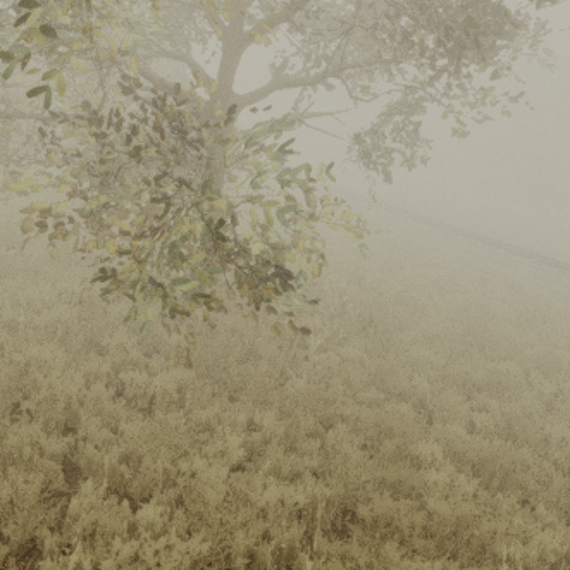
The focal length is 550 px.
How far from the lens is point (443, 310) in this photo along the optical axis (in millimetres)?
14854

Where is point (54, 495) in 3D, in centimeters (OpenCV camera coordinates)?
(-227, 197, 577)

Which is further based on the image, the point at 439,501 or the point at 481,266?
the point at 481,266

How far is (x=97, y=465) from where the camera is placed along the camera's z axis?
19.9ft

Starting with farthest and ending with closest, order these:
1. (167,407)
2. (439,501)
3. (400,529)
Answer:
(167,407) → (439,501) → (400,529)

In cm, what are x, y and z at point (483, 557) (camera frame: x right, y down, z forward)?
(187, 250, 601)

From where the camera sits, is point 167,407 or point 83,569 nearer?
point 83,569

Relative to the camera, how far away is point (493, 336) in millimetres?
12648

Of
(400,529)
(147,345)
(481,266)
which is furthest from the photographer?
(481,266)

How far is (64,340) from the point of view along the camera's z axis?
27.5ft

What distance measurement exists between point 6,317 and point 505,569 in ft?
22.9

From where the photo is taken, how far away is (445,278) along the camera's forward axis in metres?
18.7

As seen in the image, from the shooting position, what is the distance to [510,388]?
10197mm

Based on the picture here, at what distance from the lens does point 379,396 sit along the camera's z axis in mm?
9171

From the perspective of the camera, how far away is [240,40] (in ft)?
30.6

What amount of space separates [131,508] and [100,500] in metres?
0.59

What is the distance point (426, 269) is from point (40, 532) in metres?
15.1

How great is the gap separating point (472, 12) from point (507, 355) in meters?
7.06

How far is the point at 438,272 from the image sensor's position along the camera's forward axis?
1854 centimetres

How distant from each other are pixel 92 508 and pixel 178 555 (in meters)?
1.03

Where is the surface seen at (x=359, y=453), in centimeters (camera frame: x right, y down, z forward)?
(81, 181, 679)

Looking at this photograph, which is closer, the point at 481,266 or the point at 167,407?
the point at 167,407
